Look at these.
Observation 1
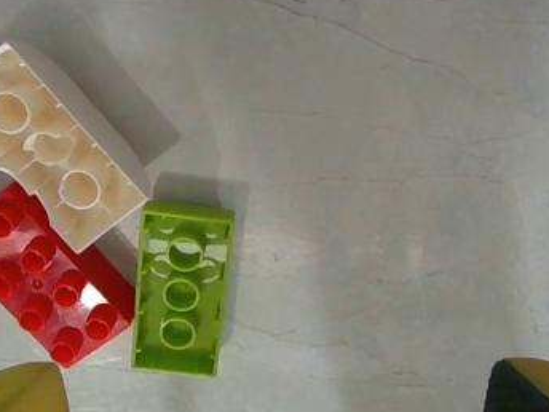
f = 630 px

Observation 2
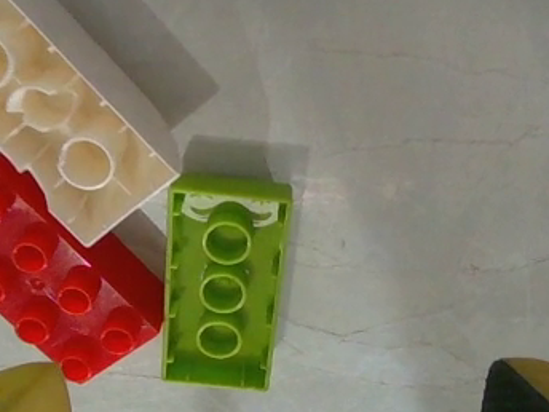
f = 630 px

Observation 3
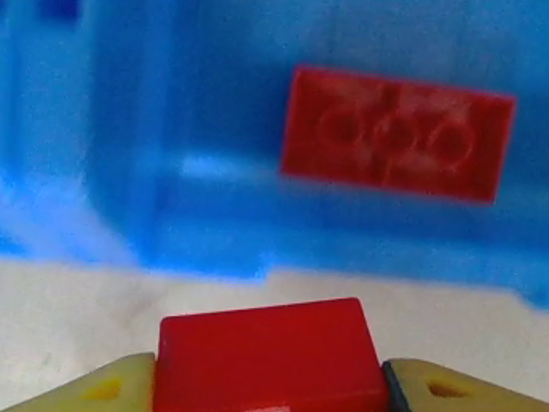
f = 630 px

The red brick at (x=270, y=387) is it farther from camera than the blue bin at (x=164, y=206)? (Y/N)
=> N
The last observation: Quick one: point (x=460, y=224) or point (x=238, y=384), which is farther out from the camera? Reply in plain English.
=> Point (x=460, y=224) is deeper.
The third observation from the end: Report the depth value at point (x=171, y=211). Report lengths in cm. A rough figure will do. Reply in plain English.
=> Estimated at 21 centimetres.
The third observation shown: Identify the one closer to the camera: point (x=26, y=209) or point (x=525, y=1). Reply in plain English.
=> That's point (x=26, y=209).
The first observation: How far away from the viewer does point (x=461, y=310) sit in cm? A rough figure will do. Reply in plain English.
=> That's 24 centimetres.
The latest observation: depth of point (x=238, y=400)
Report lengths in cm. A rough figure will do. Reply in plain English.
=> Roughly 8 centimetres from the viewpoint.
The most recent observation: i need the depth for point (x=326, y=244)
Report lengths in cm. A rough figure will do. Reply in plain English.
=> It's 16 centimetres away.
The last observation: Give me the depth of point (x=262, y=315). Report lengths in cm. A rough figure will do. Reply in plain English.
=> I'd say 10 centimetres.
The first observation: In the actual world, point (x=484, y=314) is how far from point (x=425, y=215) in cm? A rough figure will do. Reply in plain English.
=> That's roughly 5 centimetres.
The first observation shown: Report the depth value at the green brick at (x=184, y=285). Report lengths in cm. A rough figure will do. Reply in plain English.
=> It's 23 centimetres away.
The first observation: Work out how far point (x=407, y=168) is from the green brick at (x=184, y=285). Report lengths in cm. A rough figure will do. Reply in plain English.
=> Best guess: 9 centimetres.
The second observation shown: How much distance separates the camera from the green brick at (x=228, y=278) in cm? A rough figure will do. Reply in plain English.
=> Estimated at 18 centimetres.
